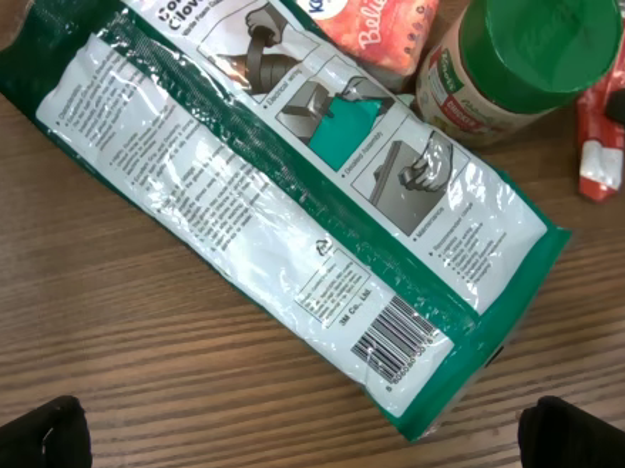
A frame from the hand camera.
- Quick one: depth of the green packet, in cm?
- 22.5 cm
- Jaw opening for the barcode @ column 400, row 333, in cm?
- 3.5 cm
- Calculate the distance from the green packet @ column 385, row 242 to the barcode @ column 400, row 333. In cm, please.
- 4.7 cm
